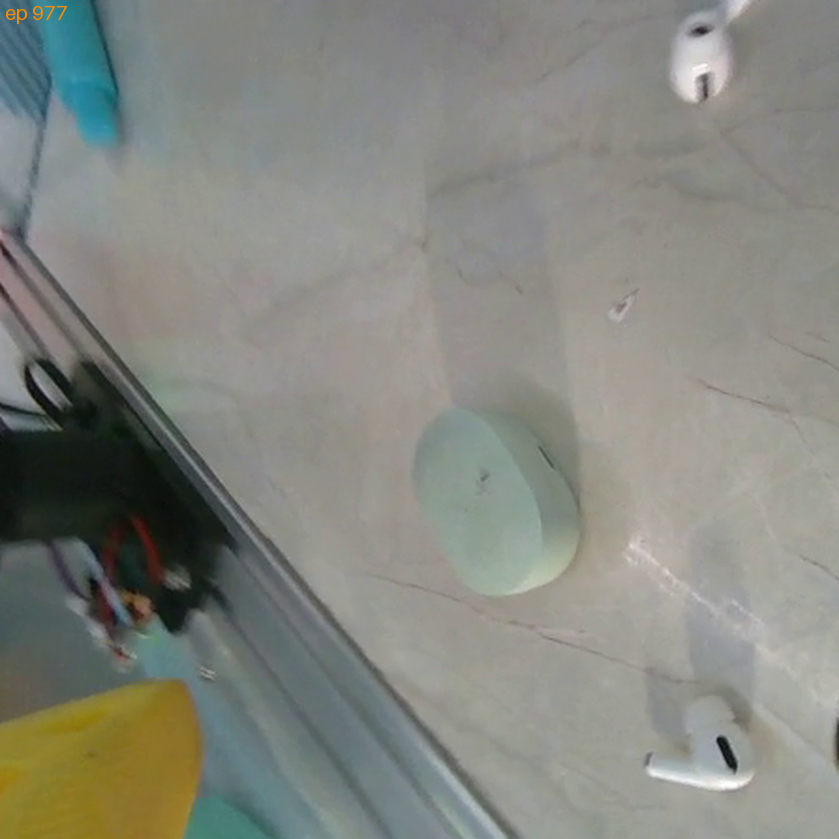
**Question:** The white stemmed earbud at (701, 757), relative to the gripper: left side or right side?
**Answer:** Right, no doubt.

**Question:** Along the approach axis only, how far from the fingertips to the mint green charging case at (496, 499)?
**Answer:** About 11.7 centimeters, forward only.

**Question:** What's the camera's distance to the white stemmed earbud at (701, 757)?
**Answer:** Around 18.4 centimeters.

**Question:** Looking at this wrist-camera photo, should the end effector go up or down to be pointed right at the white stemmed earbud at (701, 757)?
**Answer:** Down, in its own frame.

